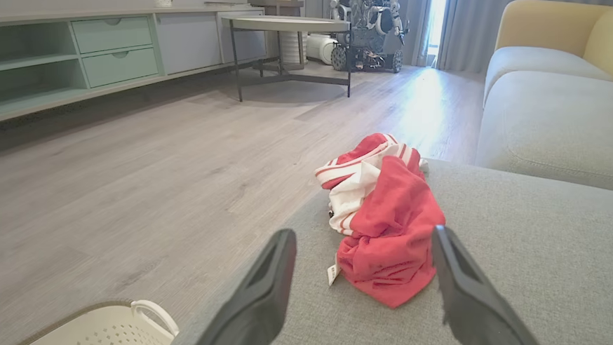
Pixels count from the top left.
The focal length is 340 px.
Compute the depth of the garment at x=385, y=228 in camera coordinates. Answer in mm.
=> 288 mm
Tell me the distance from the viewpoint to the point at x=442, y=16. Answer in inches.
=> 135.5 in
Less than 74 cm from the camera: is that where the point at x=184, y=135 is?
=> no
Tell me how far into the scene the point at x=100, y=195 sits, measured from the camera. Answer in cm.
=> 123.6 cm
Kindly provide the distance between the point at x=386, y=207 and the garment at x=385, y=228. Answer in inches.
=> 0.7 in
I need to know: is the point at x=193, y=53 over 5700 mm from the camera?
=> no
